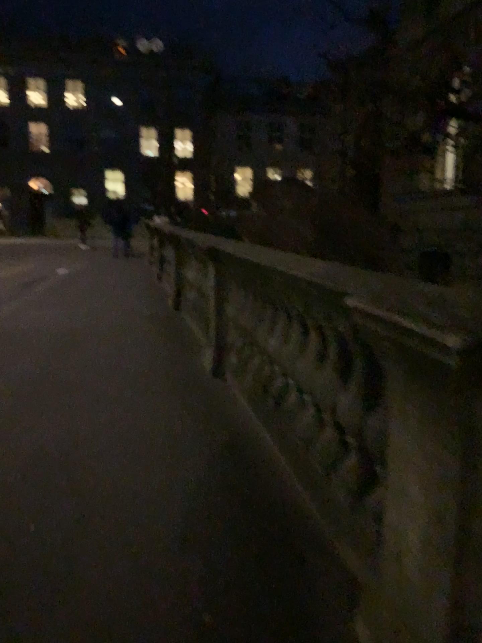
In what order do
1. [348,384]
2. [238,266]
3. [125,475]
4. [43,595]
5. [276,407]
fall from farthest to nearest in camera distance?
[238,266], [276,407], [125,475], [348,384], [43,595]

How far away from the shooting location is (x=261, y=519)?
235cm

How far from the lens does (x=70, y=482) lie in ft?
8.85

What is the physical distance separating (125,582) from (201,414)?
168 cm

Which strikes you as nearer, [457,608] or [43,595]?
[457,608]

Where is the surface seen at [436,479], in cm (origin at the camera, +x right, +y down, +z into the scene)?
(48, 40, 130)

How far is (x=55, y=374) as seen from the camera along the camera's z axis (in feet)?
14.9

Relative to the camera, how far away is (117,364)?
15.8 feet

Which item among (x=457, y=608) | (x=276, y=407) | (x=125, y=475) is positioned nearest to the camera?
(x=457, y=608)

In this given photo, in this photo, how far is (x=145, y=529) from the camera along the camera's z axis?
2.28 metres

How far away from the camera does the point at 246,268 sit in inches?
142

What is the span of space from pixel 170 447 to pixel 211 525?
0.84 m

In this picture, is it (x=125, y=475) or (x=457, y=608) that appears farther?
(x=125, y=475)

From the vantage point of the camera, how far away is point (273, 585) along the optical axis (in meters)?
1.93

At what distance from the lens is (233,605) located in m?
1.82

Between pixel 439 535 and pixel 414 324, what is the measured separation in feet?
1.71

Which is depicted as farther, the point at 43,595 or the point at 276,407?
the point at 276,407

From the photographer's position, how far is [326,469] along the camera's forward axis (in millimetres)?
2383

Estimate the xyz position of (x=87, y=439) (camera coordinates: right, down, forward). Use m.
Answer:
(-0.91, 0.75, 3.21)

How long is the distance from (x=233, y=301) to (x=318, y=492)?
2.01m

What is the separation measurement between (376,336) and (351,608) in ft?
3.03

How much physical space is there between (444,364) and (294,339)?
1.78 m

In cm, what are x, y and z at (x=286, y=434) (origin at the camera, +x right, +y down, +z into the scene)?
(25, 65, 292)
